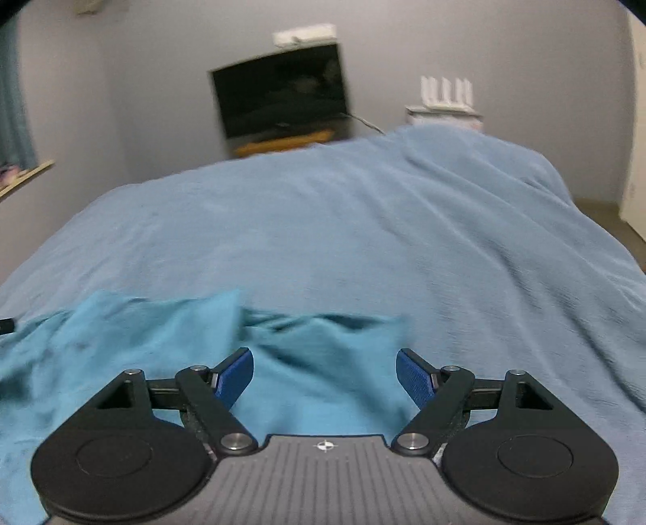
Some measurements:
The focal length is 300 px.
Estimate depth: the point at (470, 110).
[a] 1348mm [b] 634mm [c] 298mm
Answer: a
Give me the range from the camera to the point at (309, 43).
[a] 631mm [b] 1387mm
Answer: b
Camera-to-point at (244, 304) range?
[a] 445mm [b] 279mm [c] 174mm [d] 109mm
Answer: b
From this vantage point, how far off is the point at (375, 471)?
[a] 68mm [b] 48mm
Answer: b
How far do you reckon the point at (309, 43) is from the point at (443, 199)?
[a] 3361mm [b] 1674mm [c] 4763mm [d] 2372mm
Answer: b
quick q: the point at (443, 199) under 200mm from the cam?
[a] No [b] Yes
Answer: a
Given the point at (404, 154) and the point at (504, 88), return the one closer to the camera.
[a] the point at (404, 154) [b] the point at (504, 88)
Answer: a
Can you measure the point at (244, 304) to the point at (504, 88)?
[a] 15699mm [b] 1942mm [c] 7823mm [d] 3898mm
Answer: b
